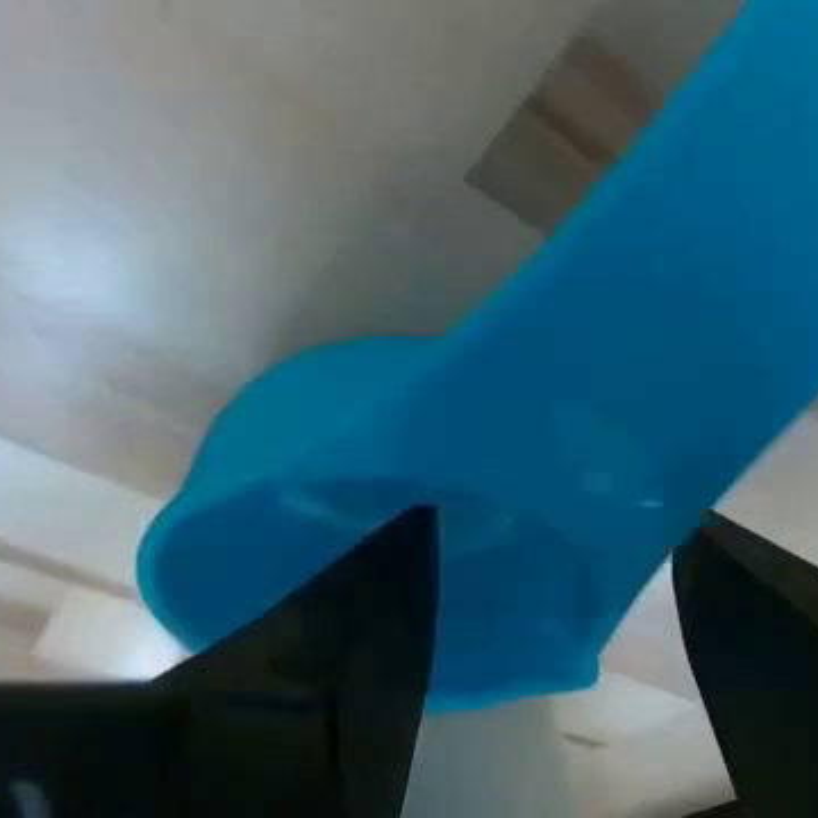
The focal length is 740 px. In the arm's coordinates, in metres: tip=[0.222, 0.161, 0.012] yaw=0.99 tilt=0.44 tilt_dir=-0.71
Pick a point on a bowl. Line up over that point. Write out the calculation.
Bowl: at (505, 535)
Spot straight below the gripper: (563, 541)
Error right in the picture ≈ -0.008 m
Error up in the picture ≈ 0.002 m
Picture right, in the arm's axes = (cos(yaw), sin(yaw)) = (cos(0.99), sin(0.99)) = (0.549, 0.836)
Picture up, in the arm's axes = (-sin(yaw), cos(yaw)) = (-0.836, 0.549)
Move = error right × picture right + error up × picture up = -0.008 × (0.549, 0.836) + 0.002 × (-0.836, 0.549) = (-0.006, -0.006) m
New position = tip + move = (0.222, 0.161) + (-0.006, -0.006) = (0.216, 0.155) m
Distance to move = √((-0.006)² + (-0.006)²) = 0.008 m
Already lined up (within 0.02 m)? 0.008 < 0.02, so yes
